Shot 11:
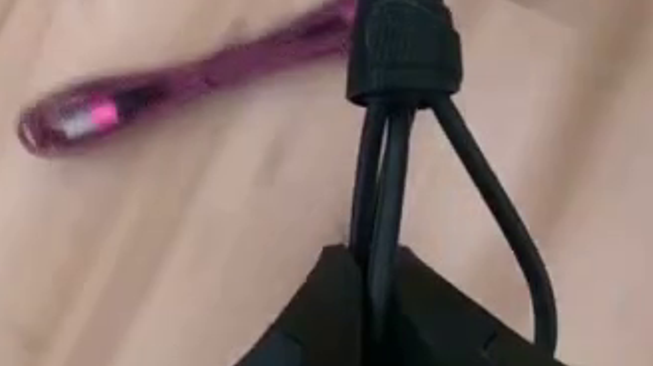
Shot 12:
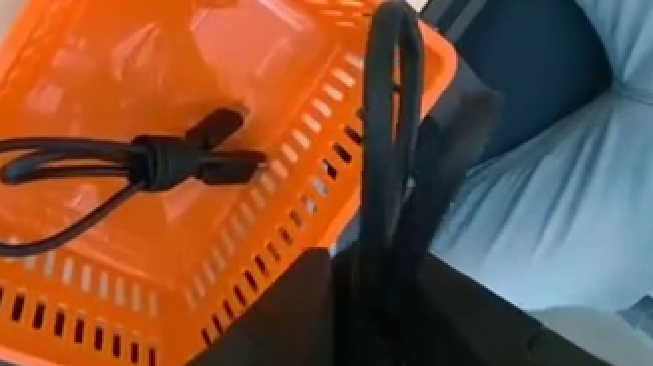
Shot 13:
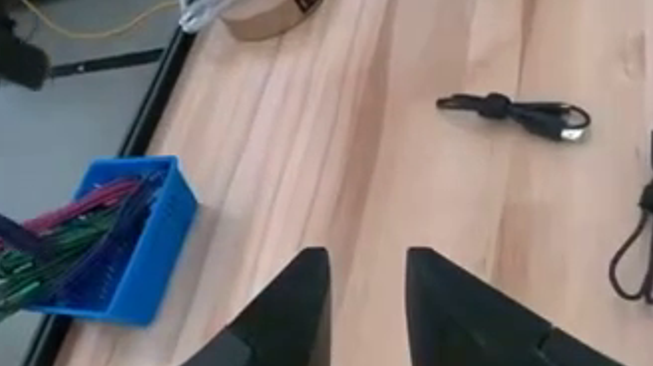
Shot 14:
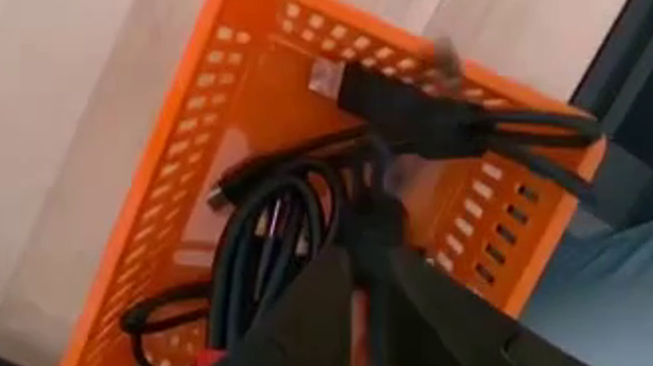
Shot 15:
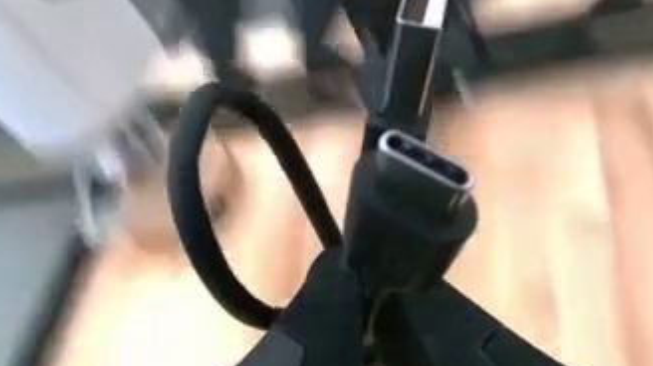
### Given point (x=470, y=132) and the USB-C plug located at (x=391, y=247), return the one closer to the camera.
It's the USB-C plug located at (x=391, y=247).

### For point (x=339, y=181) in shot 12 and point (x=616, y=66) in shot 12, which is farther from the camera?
My answer is point (x=616, y=66) in shot 12.

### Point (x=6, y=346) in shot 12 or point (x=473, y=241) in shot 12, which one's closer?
Point (x=6, y=346) in shot 12 is in front.

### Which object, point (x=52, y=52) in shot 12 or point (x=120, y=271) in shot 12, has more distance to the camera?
point (x=120, y=271) in shot 12

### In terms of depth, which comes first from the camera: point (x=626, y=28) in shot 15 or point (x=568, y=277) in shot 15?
Point (x=568, y=277) in shot 15 is nearer.

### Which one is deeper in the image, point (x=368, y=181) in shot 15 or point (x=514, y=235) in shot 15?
That would be point (x=514, y=235) in shot 15.

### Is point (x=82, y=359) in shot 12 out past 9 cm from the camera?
Yes.

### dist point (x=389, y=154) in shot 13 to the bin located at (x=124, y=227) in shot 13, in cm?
Somewhere around 24 cm.

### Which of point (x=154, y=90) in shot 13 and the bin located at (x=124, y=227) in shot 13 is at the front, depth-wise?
Pretty sure it's the bin located at (x=124, y=227) in shot 13.

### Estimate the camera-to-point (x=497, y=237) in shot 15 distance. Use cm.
About 54 cm from the camera.

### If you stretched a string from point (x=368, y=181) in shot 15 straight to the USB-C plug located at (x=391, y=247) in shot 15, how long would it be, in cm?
They're about 1 cm apart.

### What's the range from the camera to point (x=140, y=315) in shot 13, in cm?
Roughly 54 cm from the viewpoint.

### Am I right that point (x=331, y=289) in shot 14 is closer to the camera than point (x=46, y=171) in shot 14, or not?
Yes.

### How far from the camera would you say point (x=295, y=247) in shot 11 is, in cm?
Roughly 26 cm from the viewpoint.

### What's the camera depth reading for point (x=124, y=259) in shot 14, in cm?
Maybe 18 cm.

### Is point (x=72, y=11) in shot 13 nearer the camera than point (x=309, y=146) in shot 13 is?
No.

